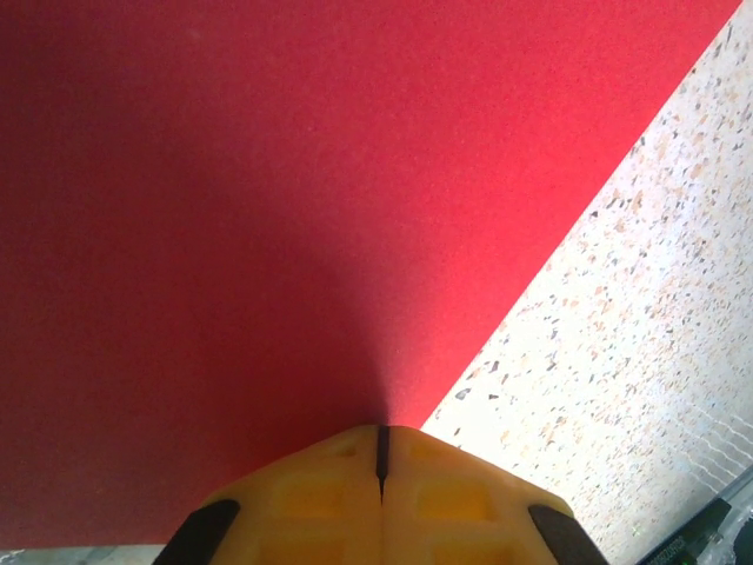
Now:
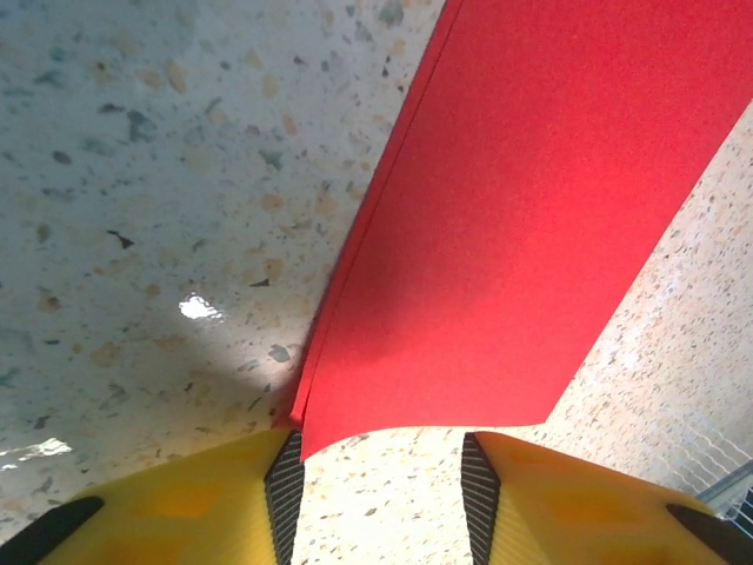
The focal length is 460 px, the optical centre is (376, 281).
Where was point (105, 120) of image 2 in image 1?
out of view
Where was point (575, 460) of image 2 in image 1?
on the gripper
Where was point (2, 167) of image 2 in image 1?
out of view
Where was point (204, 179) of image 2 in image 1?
out of view
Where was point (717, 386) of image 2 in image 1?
[713, 374]
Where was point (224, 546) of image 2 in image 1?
on the gripper
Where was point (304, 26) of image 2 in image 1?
out of view
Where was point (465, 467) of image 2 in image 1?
on the gripper
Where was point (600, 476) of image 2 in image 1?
on the gripper
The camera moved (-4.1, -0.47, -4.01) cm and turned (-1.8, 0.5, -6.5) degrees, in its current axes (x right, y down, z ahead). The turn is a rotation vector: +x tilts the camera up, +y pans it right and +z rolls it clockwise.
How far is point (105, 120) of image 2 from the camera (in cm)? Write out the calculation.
Match in image 1: out of view, so can't triangulate
Depth ≈ 5.3 cm
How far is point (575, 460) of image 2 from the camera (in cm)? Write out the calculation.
Match in image 1: it moves with the camera, so can't triangulate
Depth ≈ 7.4 cm
